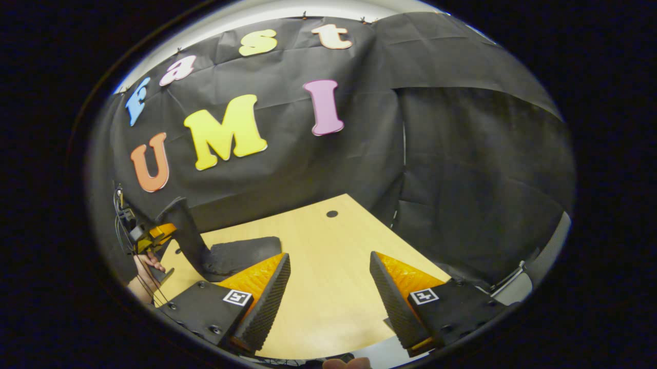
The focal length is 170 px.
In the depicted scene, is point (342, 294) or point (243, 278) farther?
point (342, 294)

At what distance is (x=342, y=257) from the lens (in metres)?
0.458

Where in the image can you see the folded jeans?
[241, 252]

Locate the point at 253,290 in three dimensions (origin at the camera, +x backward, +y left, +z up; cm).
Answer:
(-7.9, 5.0, -7.6)

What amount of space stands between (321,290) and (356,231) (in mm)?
270

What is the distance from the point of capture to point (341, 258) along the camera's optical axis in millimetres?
455

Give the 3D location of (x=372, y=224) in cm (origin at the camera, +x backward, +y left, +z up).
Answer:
(-57.9, -15.8, -15.2)

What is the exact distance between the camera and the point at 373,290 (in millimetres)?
330

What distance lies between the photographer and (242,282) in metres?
0.086

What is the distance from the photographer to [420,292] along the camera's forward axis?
0.067 m

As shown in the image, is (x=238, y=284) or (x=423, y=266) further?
(x=423, y=266)

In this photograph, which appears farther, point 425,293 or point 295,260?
point 295,260

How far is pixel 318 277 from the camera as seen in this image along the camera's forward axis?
398 mm

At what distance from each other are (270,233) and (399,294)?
60.9 cm

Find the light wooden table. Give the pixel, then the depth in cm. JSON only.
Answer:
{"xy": [328, 287], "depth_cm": 36.3}

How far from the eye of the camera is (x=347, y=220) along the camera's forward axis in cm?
62.4

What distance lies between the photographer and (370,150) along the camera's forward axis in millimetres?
794

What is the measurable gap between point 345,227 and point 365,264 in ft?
0.635

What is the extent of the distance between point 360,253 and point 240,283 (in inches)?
17.11
